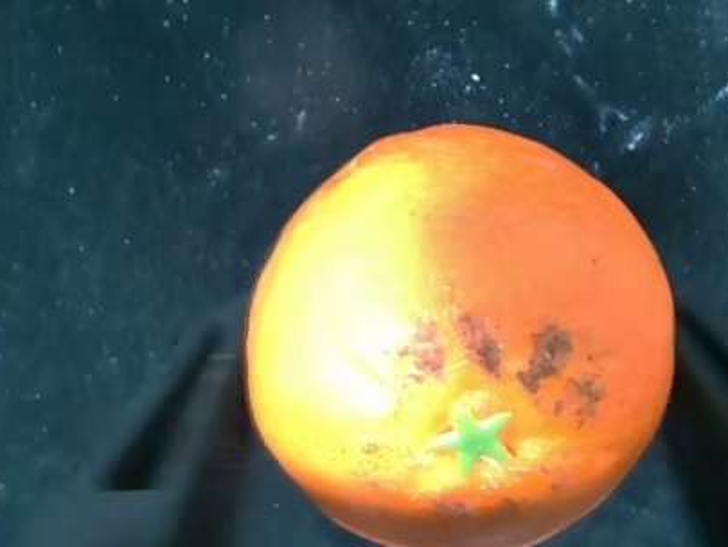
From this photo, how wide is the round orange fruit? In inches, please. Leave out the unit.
2.4
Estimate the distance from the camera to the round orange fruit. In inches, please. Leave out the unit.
2.7
